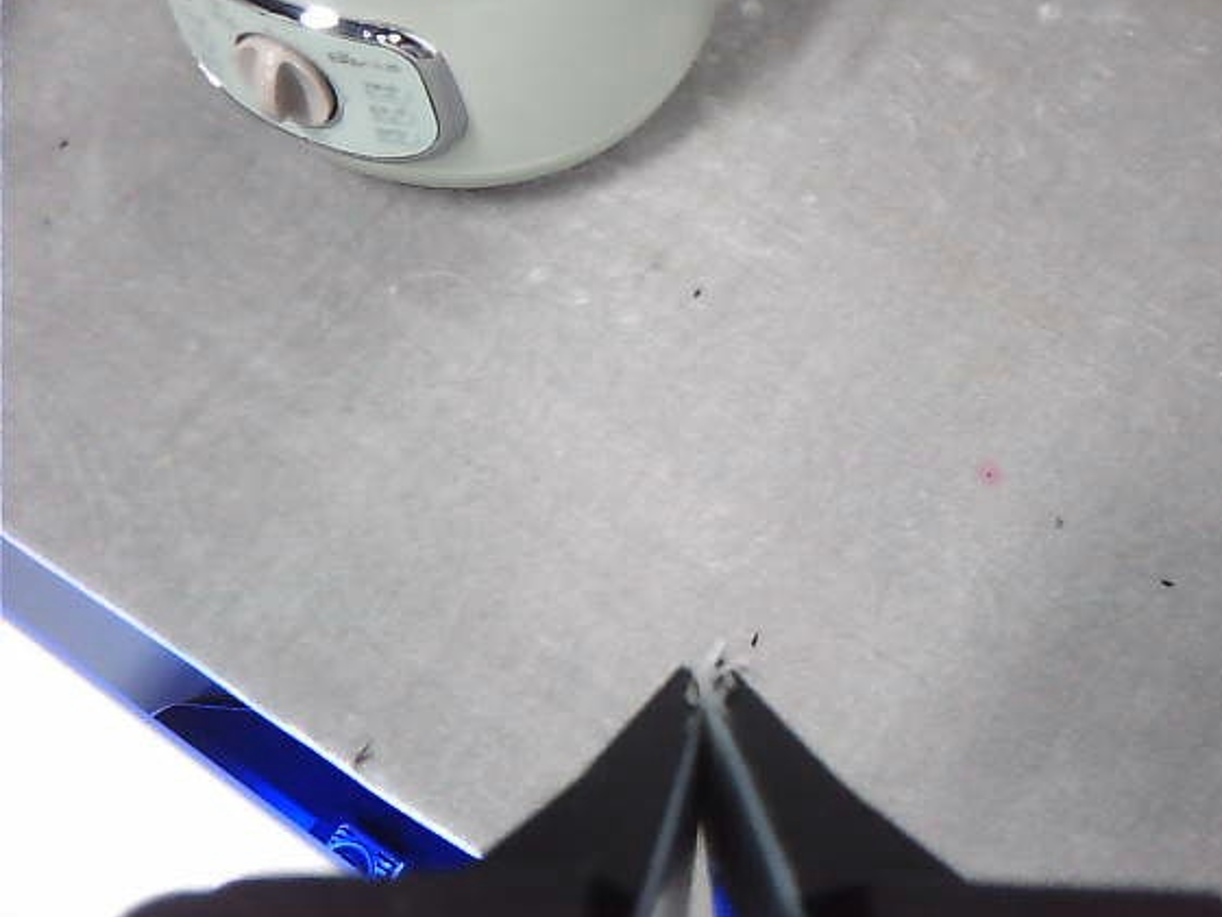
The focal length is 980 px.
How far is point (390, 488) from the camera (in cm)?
41.9
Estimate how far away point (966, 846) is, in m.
0.39
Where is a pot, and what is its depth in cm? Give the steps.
Pixel: (569, 70)
Edges: (214, 84), (678, 84)
Apparent span = 678 − 214 = 464 px
Real span ≈ 19.5 cm
Distance from the camera = focal length × real span ÷ apparent span = 980 × 19.5 ÷ 464 = 41.2 cm
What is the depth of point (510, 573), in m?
0.41
